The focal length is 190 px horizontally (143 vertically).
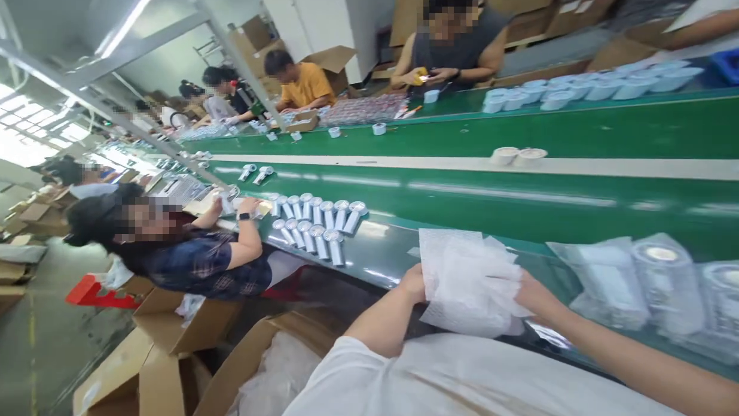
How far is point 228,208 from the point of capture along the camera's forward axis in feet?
2.498

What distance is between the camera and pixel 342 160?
96.3 cm

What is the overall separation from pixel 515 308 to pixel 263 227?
0.828 m

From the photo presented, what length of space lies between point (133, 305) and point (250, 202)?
9.035 feet

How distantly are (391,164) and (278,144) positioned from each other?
1099 mm

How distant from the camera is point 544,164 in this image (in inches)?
30.91

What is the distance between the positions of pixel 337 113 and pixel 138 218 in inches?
49.57

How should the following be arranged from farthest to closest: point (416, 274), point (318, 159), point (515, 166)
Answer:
point (318, 159)
point (515, 166)
point (416, 274)

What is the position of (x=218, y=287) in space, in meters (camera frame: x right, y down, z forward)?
(-0.600, 0.435, 0.620)

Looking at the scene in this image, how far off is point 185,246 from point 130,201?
24.9 centimetres

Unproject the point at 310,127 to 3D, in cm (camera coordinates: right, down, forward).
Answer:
(-38.8, -71.8, 120.0)

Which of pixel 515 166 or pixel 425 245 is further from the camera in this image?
pixel 515 166

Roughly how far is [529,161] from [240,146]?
2.028 m

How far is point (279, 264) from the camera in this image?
0.851 metres

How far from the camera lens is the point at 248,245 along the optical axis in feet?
2.218

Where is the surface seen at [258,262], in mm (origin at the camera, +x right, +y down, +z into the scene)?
(-513, 348, 780)

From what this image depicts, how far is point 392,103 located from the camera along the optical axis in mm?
1083

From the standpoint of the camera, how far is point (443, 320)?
18.57 inches

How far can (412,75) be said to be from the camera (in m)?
1.070

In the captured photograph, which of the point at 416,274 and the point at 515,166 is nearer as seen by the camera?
the point at 416,274

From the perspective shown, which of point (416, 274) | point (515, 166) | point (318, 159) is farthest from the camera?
point (318, 159)

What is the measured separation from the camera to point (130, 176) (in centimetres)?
145.0
